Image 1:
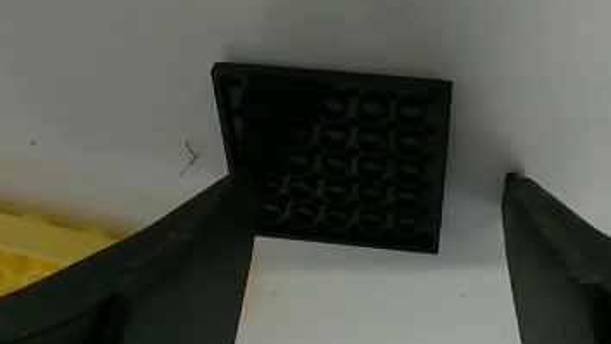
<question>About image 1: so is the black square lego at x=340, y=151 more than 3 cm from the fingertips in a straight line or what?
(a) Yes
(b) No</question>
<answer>(b)</answer>
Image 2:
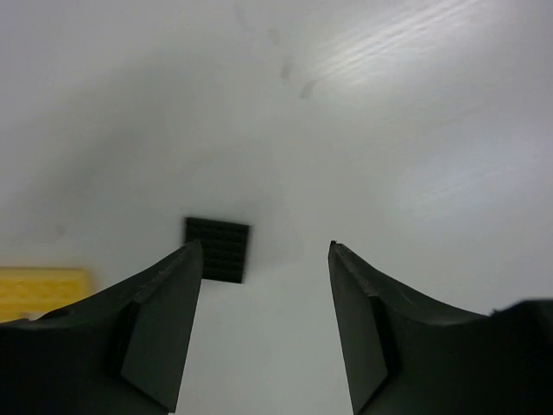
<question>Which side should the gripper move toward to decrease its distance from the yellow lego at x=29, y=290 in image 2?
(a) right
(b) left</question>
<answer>(b)</answer>
